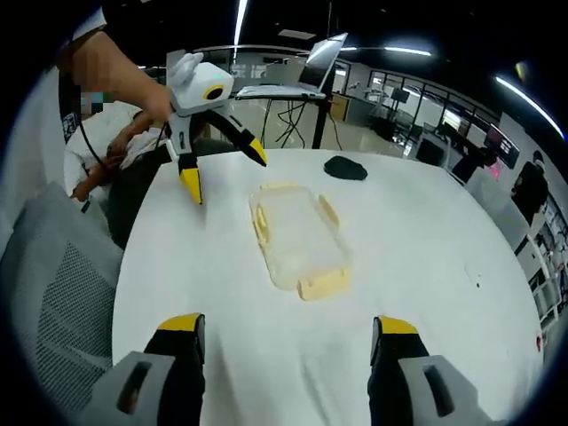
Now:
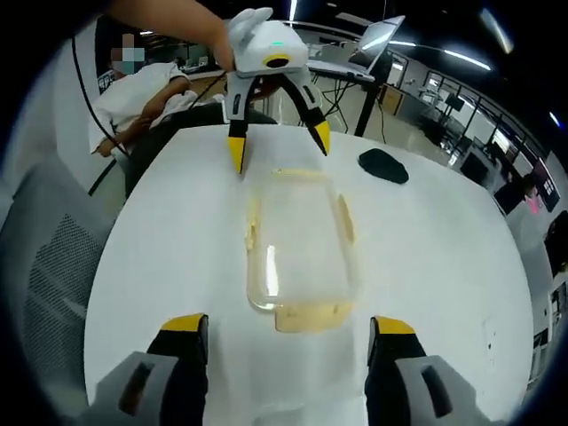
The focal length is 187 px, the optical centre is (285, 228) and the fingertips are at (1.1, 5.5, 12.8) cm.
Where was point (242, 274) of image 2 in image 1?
[263, 265]
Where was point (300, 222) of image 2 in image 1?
[295, 220]
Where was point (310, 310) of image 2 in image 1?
[323, 278]
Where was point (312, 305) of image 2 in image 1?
[324, 274]
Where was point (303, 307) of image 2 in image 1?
[317, 277]
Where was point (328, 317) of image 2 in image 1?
[338, 280]
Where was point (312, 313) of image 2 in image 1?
[326, 280]
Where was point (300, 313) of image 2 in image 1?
[317, 282]
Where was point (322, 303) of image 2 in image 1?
[330, 271]
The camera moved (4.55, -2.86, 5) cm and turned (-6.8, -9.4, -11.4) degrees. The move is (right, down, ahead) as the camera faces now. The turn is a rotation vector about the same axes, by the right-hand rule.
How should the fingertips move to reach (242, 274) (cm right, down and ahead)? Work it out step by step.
Same point in image 1: (263, 265)
Lens distortion: small
Without the rotation = (263, 265) rotated by (6.8, 9.4, 11.4) degrees = (289, 240)
Disparity in x = 289 - 242 = 47 px
Pixels from centre = 289 - 285 = 4 px
Depth = (focal length * move right - pixels from centre * move ahead) / disparity = (187 * 4.55 - 4 * 5) / 47 = (850.85 - 20) / 47 = 830.85 / 47 = 17.7 cm
Right of the camera ≈ -4.2 cm
Down from the camera ≈ 4.6 cm
From the fingertips = (right, down, depth) - fingertips = (-4.2, 4.6, 17.7) - (1.1, 5.5, 12.8) = (-5.3, -0.9, 4.9) cm
Between the fingers? no
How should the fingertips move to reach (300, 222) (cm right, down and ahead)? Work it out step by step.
Same point in image 1: (295, 220)
Lens distortion: small
Without the rotation = (295, 220) rotated by (6.8, 9.4, 11.4) degrees = (330, 203)
Disparity in x = 330 - 300 = 30 px
Pixels from centre = 330 - 285 = 45 px
Depth = (focal length * move right - pixels from centre * move ahead) / disparity = (187 * 4.55 - 45 * 5) / 30 = (850.85 - 225) / 30 = 625.85 / 30 = 20.9 cm
Right of the camera = (x - centre x) * depth / focal length = (300 - 285) * 20.9 / 187 = 1.7 cm
Down from the camera = (y - centre y) * depth / focal length = (222 - 228) * 20.9 / 187 = -0.7 cm
From the fingertips = (right, down, depth) - fingertips = (1.7, -0.7, 20.9) - (1.1, 5.5, 12.8) = (0.6, -6.2, 8.1) cm
Between the fingers? no
